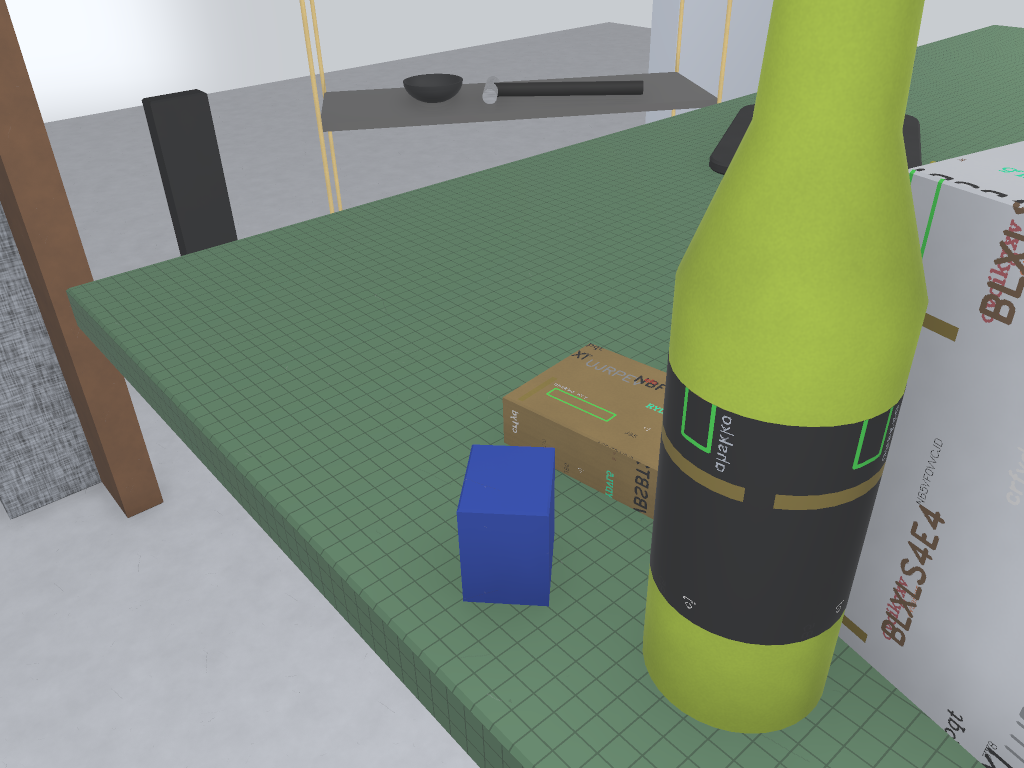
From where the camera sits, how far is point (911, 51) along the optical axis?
16.9cm

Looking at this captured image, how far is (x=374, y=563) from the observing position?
0.322m

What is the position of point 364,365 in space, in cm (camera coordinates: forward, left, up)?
(45.0, 8.0, 1.0)

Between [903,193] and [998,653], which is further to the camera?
[998,653]

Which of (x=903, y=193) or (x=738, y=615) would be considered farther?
(x=738, y=615)

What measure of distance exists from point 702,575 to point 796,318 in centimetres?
8.3

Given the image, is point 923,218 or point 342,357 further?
point 342,357

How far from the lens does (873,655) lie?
0.273 meters

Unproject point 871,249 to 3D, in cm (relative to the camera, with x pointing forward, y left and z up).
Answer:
(17.9, -7.7, 2.9)

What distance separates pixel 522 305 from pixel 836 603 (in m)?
0.306

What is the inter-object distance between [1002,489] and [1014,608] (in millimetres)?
34

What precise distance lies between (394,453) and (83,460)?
141.5 cm

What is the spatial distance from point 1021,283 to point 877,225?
1.78 inches

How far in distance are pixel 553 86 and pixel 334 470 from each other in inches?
52.36

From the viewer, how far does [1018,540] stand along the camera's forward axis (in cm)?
21.4

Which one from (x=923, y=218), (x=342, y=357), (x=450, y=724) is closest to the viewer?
(x=923, y=218)

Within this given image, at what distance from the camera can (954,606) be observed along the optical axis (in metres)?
0.238

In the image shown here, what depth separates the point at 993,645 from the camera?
0.753 feet

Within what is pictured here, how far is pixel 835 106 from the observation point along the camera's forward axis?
17.0 centimetres

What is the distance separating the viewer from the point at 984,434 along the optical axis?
214mm

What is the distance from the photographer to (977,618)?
232 mm

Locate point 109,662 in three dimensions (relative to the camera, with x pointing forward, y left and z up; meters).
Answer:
(1.248, 0.604, -0.418)

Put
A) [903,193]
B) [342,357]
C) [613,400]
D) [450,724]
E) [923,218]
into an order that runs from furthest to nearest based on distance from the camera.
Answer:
[342,357] > [613,400] > [450,724] > [923,218] > [903,193]
